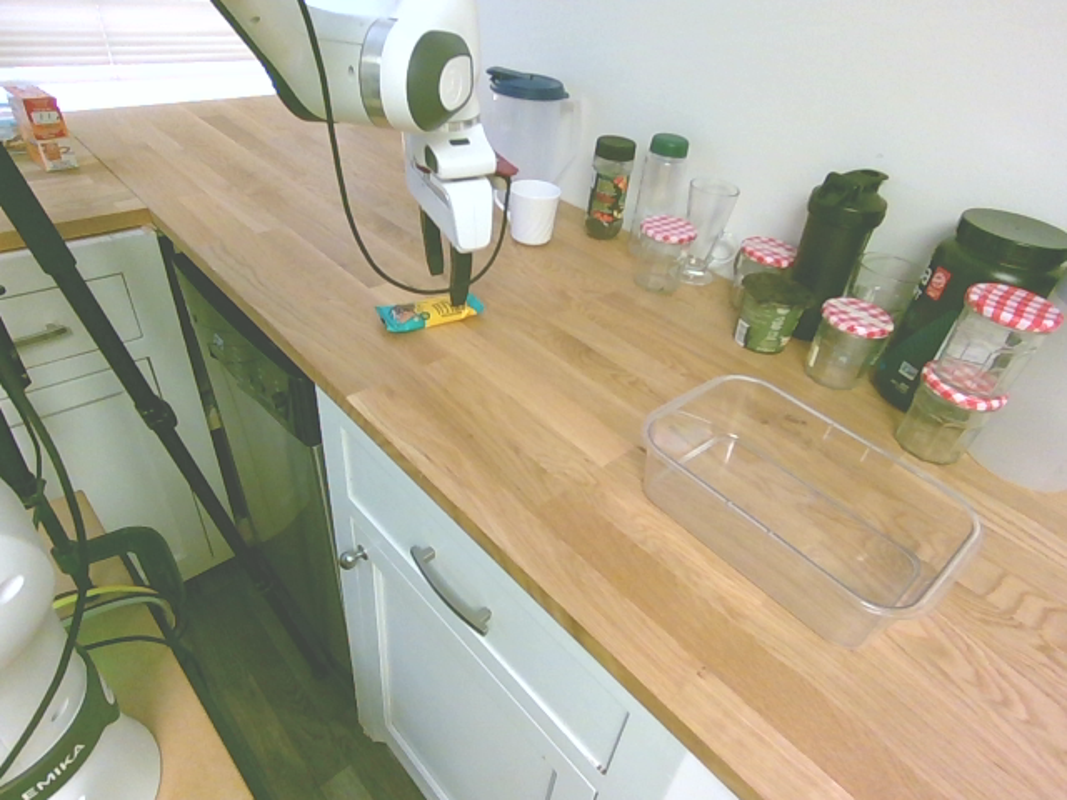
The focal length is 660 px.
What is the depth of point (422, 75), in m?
0.57
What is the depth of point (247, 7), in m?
0.51
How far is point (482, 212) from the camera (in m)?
0.70
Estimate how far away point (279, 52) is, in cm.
56.8
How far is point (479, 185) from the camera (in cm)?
69.0
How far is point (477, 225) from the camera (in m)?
0.70
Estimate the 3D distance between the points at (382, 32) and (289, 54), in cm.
8.5
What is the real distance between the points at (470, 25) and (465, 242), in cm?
20.7
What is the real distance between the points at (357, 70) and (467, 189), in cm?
15.4
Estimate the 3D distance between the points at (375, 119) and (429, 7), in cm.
10.9
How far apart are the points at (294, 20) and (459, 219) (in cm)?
22.5
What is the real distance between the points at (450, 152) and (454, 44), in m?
0.11
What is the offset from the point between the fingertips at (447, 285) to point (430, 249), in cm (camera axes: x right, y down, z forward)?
-2.2, -4.8, 0.4
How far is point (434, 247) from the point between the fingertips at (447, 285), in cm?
5.4
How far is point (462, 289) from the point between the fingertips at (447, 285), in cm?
5.5
